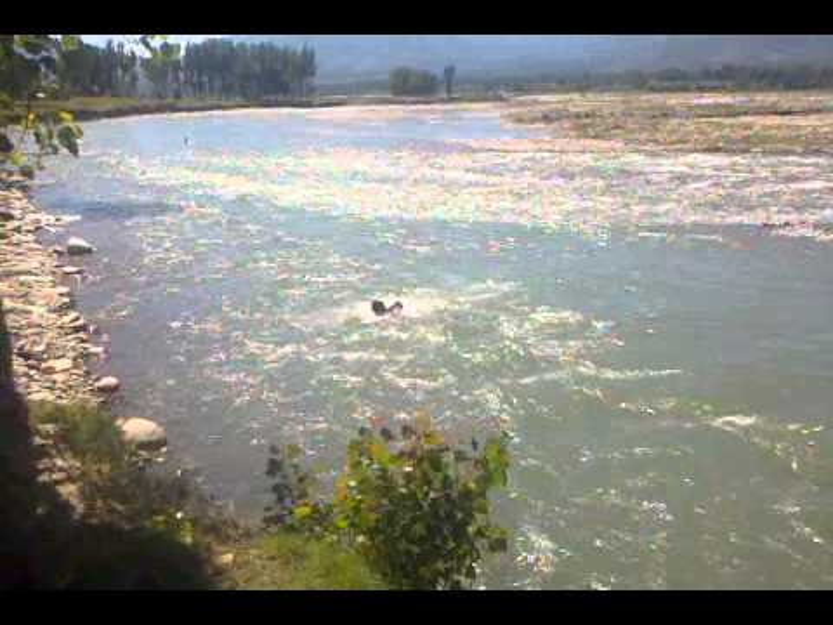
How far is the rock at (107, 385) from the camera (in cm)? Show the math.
Endpoints: (94, 384), (120, 384)
Real size ≈ 38.9 cm
Apparent size = 120 − 94 = 26 px
Focal length ≈ 800 px
Depth = focal length × real size / apparent size = 800 × 38.9 / 26 = 1196.9 cm
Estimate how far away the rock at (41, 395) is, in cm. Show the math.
Endpoints: (27, 396), (55, 396)
Real size ≈ 36.9 cm
Apparent size = 55 − 27 = 28 px
Depth = focal length × real size / apparent size = 800 × 36.9 / 28 = 1054.3 cm
